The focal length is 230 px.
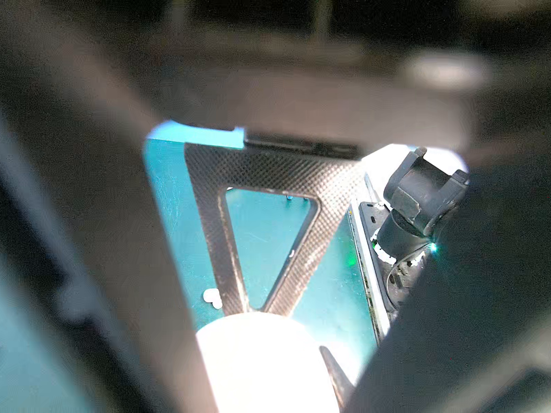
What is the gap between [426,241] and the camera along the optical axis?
0.32m

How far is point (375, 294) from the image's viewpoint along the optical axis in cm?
32.1

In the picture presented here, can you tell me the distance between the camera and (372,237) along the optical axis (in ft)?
1.24

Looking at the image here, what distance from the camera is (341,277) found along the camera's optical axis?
0.34 meters

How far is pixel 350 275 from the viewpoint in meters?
0.34

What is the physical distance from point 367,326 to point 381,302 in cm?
4.0

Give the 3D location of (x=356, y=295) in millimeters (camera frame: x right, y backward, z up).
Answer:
(109, -322, -117)

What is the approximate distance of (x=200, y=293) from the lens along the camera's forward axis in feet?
0.94

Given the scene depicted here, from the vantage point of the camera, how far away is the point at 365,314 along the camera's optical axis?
0.996 ft

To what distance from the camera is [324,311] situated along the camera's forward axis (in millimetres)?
299

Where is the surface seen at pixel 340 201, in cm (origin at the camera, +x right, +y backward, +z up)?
(2.2, -8.3, 0.1)

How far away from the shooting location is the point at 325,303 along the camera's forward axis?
12.11 inches

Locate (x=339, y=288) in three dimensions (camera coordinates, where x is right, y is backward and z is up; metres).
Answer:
(0.087, -0.325, -0.110)
